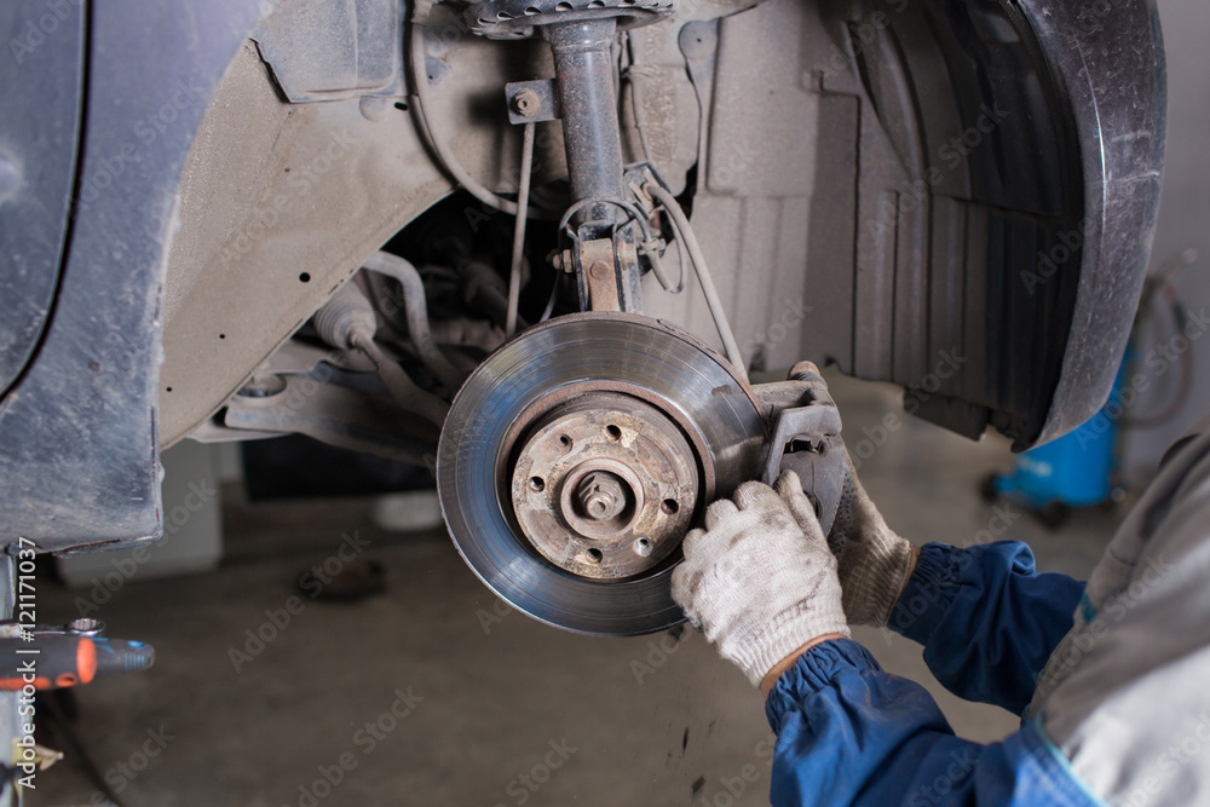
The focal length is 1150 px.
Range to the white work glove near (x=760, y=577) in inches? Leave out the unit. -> 35.3
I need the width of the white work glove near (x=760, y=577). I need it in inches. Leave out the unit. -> 5.0
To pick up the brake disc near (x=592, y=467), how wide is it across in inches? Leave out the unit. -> 10.8
